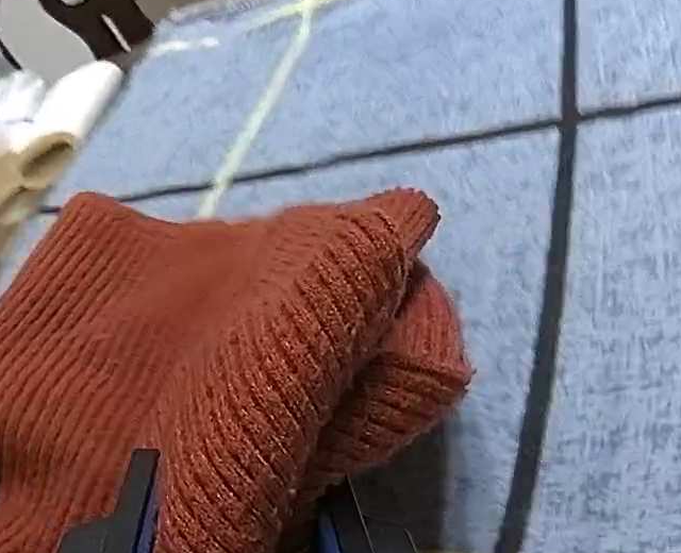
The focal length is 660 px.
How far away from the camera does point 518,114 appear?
0.24 meters

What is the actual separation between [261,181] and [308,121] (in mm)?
40

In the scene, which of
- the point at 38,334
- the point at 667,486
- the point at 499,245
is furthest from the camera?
the point at 499,245

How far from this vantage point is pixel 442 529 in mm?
151

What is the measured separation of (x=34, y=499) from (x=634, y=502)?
0.475ft

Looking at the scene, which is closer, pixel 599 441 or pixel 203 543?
pixel 203 543

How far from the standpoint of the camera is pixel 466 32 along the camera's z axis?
11.49 inches

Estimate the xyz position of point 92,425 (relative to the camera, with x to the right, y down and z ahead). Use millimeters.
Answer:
(-61, 37, 151)

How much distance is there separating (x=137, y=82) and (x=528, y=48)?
0.989 ft

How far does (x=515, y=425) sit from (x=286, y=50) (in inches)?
11.25

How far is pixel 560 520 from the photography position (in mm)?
139

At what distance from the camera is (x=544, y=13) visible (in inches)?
10.74

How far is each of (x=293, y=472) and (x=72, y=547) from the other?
3.6 centimetres

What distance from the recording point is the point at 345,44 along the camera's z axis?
34.5 cm

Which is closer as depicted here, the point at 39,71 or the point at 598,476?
the point at 598,476

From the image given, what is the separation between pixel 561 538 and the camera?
13.6 centimetres

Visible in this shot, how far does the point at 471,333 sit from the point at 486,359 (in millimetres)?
11

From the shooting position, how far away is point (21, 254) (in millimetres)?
366

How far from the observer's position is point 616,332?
0.16m

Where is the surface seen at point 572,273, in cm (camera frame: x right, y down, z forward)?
(6.8, -0.1, 18.2)

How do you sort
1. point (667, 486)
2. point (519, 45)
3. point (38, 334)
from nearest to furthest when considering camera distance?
point (667, 486) → point (38, 334) → point (519, 45)

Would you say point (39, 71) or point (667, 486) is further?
point (39, 71)

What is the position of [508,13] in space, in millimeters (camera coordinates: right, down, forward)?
(83, -123, 286)
